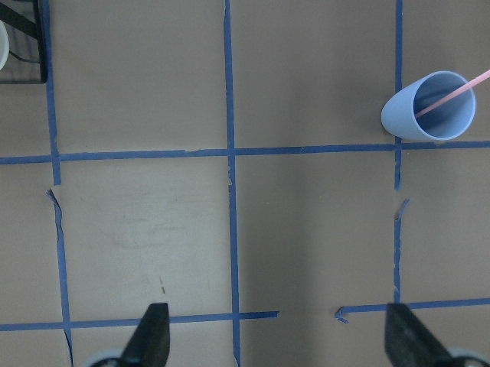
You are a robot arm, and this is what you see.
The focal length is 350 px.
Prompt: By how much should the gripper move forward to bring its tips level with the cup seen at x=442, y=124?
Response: About 30.8 centimeters, forward only.

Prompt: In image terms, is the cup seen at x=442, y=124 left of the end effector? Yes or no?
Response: no

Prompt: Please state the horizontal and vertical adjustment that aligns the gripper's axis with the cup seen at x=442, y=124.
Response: It's 23.5 centimeters to the right and 10.1 centimeters up.

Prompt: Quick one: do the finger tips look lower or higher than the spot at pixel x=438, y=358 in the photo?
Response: The finger tips are higher in the photo.

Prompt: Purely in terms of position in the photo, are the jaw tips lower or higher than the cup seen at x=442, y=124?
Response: In the photo, the jaw tips appear lower than the cup seen at x=442, y=124.

